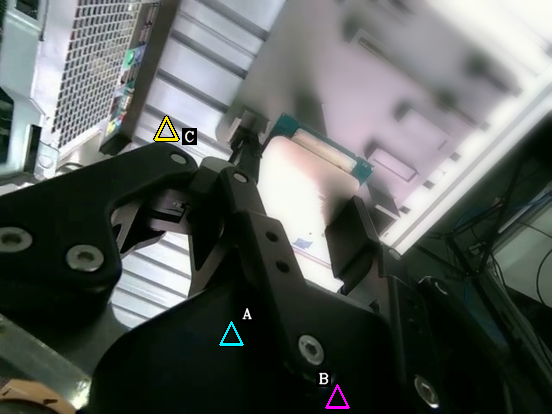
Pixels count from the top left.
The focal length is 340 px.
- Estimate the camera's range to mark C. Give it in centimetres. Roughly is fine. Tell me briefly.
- Depth: 36cm.
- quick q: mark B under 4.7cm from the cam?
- No.
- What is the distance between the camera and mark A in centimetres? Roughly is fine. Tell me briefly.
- Roughly 7cm.
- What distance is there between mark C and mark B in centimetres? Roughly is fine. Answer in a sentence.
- They're about 34cm apart.
